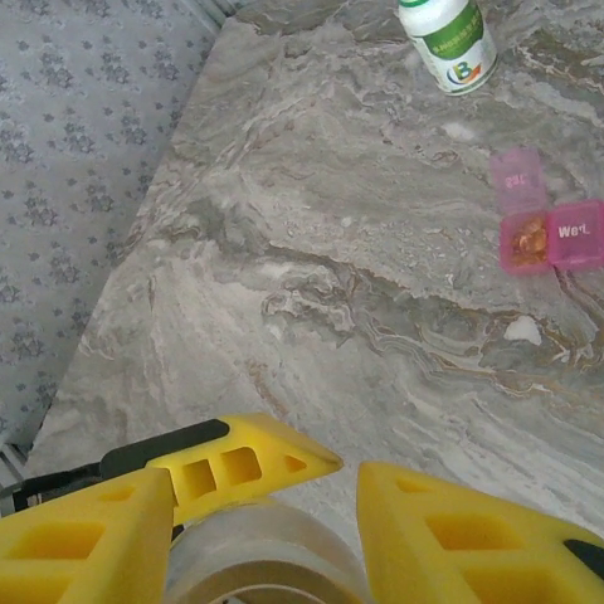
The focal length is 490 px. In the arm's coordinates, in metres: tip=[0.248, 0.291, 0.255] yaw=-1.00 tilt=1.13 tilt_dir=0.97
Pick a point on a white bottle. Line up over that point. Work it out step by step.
White bottle: at (448, 32)
Spot straight below the gripper: (557, 551)
Offset right in the picture: about 0.044 m (as if seen from straight overhead; perspective puts the point's pixel left of the landing spot)
Offset up in the picture: about 0.332 m
Picture right, in the arm's axes = (cos(yaw), sin(yaw)) = (cos(-1.00), sin(-1.00)) = (0.540, -0.841)
Picture up, in the arm's axes = (-sin(yaw), cos(yaw)) = (0.841, 0.540)
Move = offset right * picture right + offset up * picture up = 0.044 * (0.540, -0.841) + 0.332 * (0.841, 0.540) = (0.303, 0.142) m
Goal = tip + move = (0.248, 0.291) + (0.303, 0.142) = (0.551, 0.433) m
Distance to move = sqrt(0.303^2 + 0.142^2) = 0.335 m
Lined up before moving (within 0.02 m)? 0.335 >= 0.02, so no
